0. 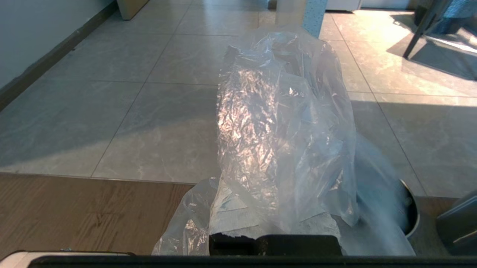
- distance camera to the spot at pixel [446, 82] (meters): 1.34
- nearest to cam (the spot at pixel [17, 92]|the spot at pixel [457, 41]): spot at pixel [17, 92]
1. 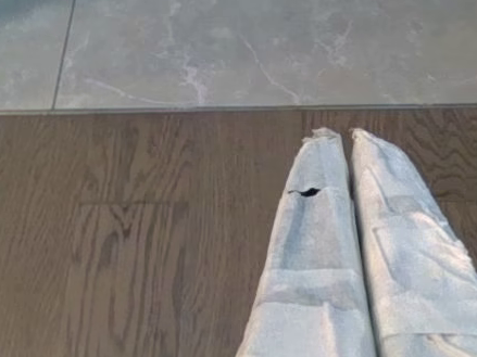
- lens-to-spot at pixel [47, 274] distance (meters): 0.79
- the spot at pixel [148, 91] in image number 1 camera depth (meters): 0.91
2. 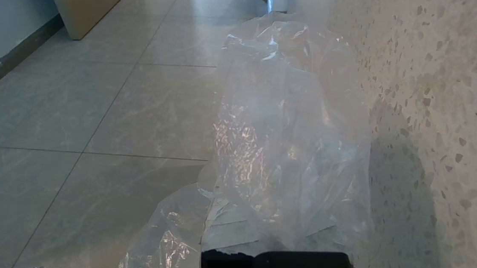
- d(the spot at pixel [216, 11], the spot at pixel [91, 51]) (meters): 0.86
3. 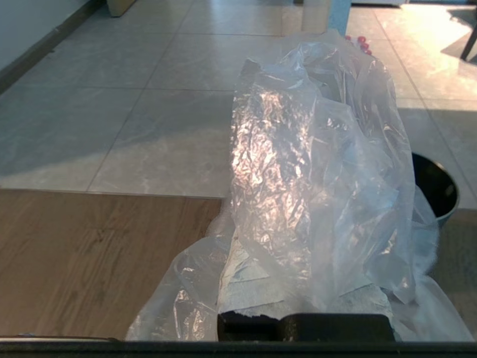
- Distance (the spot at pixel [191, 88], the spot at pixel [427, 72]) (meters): 1.13
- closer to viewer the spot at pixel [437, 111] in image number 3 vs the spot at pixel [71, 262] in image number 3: spot at pixel [71, 262] in image number 3
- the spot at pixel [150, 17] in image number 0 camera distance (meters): 1.93
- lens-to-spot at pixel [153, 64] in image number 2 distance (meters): 1.41
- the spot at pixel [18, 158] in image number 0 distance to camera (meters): 0.94
